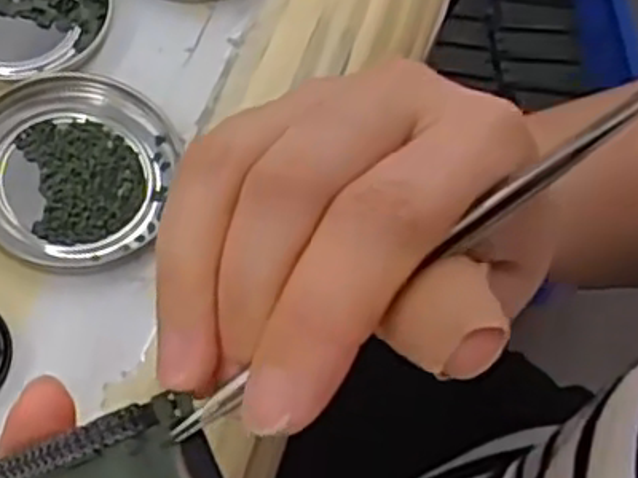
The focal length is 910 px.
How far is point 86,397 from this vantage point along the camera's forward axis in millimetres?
284

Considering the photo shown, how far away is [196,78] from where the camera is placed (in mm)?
352

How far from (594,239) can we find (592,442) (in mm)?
100

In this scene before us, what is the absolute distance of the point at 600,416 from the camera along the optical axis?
299mm

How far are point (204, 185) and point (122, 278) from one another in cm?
12.7

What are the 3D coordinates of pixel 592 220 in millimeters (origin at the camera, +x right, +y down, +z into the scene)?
(96, -8, 376)

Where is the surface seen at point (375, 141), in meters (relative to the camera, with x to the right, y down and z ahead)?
(0.010, -0.020, 0.196)

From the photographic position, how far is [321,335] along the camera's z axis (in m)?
0.173

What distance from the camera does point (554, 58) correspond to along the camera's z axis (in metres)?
1.114

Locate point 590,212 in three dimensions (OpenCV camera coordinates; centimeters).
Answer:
(9.5, -1.1, 37.7)

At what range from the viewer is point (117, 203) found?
0.315 meters

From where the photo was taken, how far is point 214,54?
361 millimetres

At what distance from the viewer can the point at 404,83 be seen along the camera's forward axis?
20.9 cm

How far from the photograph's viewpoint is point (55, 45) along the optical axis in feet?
1.127
